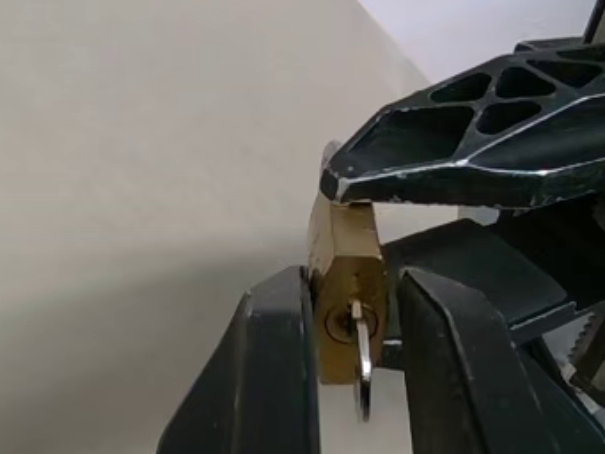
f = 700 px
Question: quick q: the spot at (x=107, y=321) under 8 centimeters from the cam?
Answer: No

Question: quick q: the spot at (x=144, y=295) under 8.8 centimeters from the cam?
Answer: No

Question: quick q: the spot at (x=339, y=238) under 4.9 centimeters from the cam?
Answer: No

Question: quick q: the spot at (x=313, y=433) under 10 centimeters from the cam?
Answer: Yes

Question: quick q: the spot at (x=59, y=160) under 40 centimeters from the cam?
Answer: Yes

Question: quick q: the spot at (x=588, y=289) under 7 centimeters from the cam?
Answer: No

